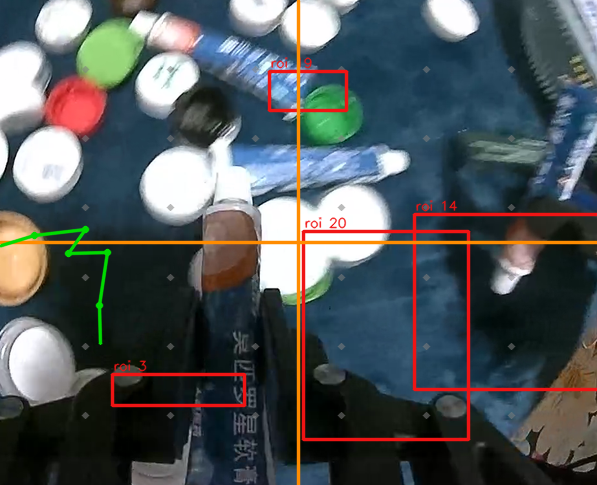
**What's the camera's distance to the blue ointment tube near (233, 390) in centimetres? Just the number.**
10.2

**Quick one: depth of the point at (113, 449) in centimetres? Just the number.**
6.0

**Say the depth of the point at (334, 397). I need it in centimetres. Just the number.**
8.4

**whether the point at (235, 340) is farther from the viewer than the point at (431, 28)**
no

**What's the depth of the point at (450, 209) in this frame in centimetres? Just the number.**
23.8

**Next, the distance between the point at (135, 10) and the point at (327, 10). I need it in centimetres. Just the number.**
12.0

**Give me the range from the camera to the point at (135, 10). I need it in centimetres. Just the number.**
19.4

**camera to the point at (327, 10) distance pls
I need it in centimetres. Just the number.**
22.0

